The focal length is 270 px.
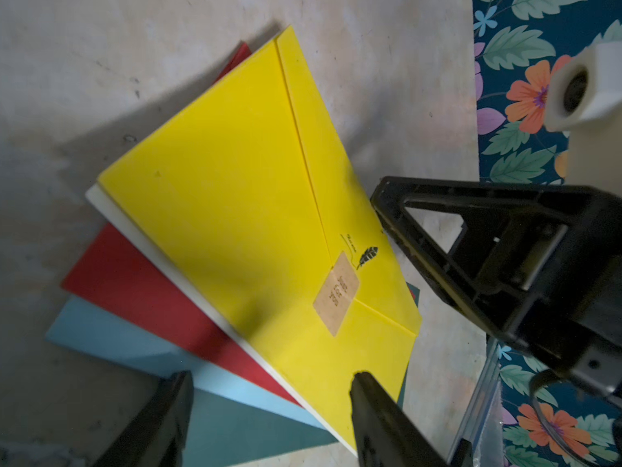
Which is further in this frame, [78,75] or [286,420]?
[286,420]

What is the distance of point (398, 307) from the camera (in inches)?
8.69

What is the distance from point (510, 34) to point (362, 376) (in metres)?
0.521

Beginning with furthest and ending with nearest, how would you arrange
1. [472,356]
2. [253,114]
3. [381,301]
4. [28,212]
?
[472,356]
[381,301]
[253,114]
[28,212]

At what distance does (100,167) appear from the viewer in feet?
0.253

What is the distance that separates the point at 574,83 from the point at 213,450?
0.223 metres

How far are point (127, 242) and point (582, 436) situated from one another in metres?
0.718

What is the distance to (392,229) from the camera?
15.6 centimetres

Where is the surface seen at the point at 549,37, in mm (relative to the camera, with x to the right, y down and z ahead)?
(311, -243, 402)

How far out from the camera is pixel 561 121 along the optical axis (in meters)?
0.148

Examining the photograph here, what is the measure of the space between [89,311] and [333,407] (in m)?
0.136

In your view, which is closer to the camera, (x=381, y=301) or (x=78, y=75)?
(x=78, y=75)

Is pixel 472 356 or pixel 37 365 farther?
pixel 472 356

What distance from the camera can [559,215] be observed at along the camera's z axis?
0.114 meters

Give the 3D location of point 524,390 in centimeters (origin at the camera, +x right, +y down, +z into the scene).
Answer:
(37.2, 25.9, 53.8)

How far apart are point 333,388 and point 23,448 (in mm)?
134

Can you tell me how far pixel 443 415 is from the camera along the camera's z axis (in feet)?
1.081

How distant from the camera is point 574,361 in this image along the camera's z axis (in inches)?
3.97

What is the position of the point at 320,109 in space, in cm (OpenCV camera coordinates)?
(0.4, -6.3, 14.8)

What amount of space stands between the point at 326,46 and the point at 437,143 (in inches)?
7.25

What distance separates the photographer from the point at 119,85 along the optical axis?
0.080m

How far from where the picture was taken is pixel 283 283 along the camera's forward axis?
0.426ft

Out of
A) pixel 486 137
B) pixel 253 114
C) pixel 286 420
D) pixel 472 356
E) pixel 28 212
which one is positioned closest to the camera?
pixel 28 212
